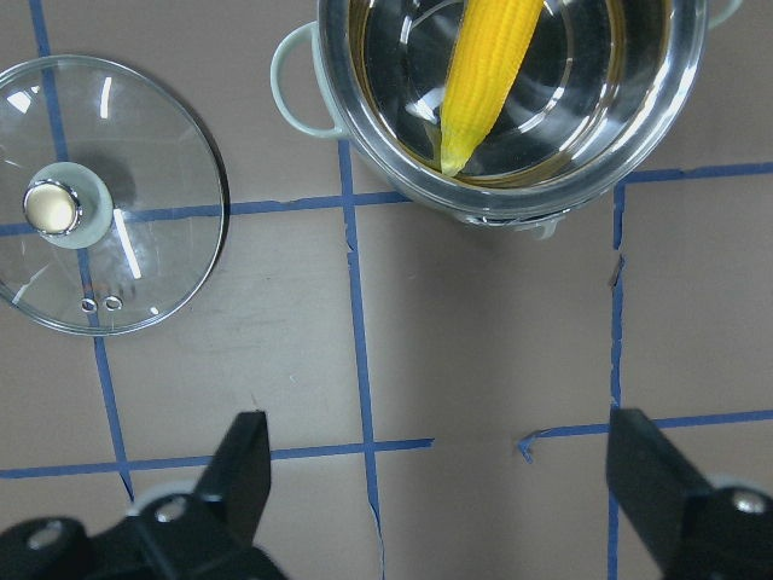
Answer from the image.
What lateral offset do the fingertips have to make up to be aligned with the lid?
9.9 inches to the left
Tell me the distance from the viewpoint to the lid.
around 17.7 inches
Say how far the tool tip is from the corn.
around 11.9 inches
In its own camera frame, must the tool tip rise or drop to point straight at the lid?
up
